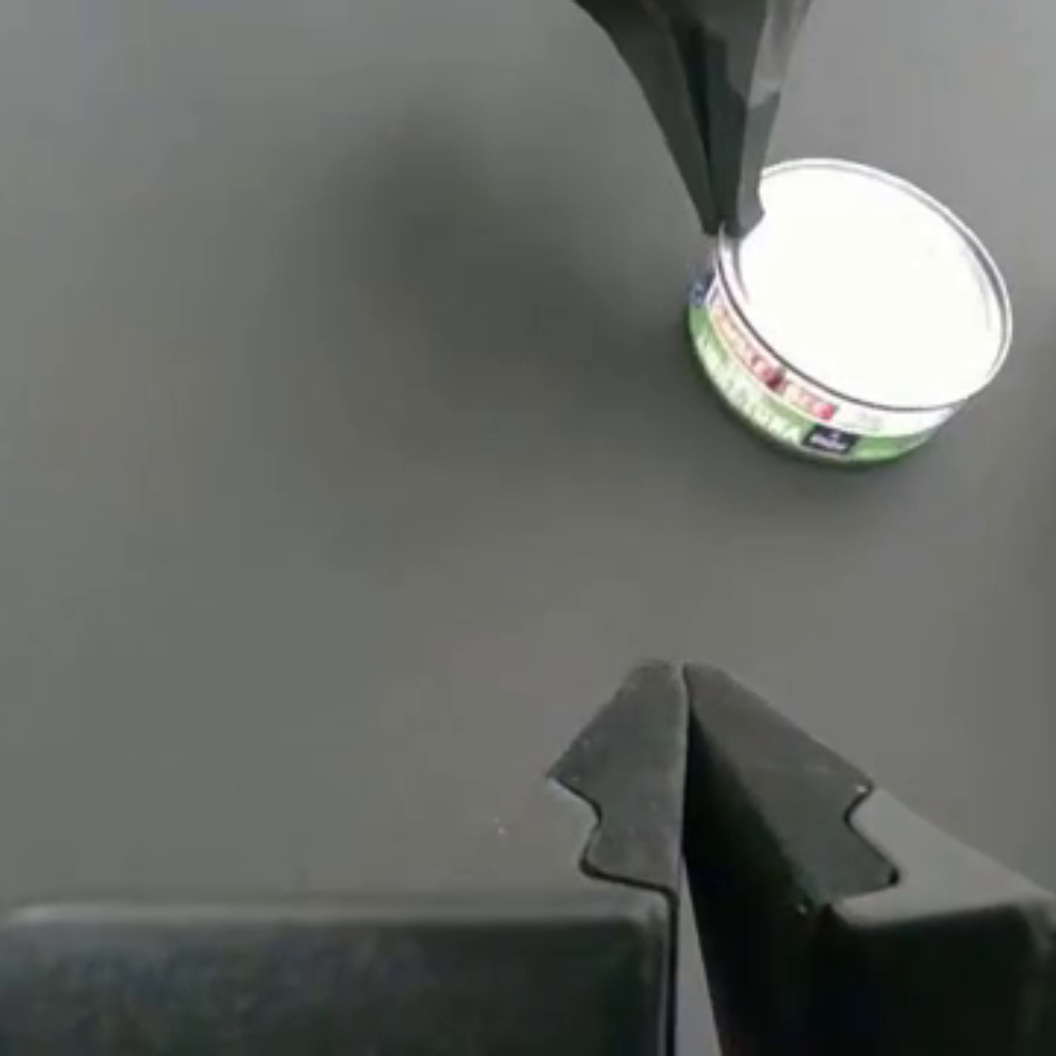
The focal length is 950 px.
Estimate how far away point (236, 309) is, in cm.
24.3
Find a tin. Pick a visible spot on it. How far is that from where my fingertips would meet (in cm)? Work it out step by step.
Where the fingertips would meet: pixel (694, 695), depth ≈ 10.9 cm
Tin: pixel (849, 306), depth ≈ 24.7 cm
Ahead = object depth - fingertip depth = 24.7 - 10.9 = 13.8 cm
Right of the fingertips ≈ 5.4 cm
Down from the fingertips ≈ -7.8 cm
Straight-line distance = sqrt(ahead^2 + right^2 + down^2) = sqrt(13.8^2 + 5.4^2 + (-7.8)^2) = 16.7 cm
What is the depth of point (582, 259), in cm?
27.8
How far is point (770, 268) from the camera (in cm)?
24.8
